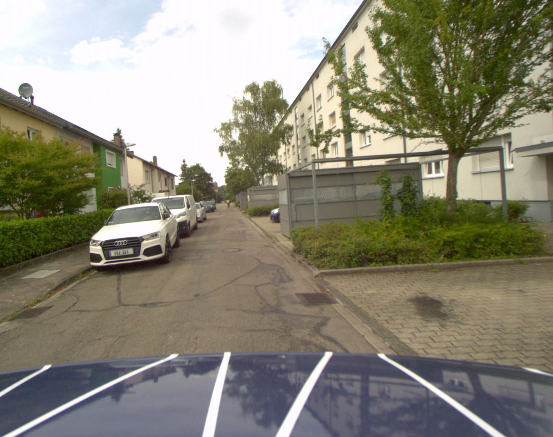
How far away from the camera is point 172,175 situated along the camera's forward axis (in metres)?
45.4

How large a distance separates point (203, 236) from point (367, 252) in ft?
27.9

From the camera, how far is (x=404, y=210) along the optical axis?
7700 mm

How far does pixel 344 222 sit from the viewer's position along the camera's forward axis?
10.5 metres

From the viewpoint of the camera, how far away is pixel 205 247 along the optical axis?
10.2 metres

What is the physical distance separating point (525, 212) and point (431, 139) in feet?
24.3

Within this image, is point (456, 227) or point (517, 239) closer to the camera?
point (517, 239)

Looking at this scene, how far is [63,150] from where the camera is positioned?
860 centimetres

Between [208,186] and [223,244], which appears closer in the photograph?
[223,244]

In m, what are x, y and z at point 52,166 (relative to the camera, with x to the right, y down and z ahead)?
(-6.99, -1.61, 8.21)

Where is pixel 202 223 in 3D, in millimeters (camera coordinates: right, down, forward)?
(-5334, 344, 20493)

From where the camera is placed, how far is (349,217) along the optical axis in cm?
1050

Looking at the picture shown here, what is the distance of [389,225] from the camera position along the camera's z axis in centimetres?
729

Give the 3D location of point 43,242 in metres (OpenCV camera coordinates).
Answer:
(-6.34, 0.66, 7.22)

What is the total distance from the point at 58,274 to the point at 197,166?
72.7m

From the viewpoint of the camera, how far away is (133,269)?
7365 mm

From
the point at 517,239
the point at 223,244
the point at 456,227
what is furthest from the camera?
the point at 223,244

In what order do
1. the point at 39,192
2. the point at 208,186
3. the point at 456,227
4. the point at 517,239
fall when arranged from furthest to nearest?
the point at 208,186 > the point at 39,192 > the point at 456,227 > the point at 517,239

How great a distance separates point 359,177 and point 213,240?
5.82 m

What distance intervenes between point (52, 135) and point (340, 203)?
47.3 ft

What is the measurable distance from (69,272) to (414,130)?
8.29 m

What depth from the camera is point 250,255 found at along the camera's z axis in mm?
8524
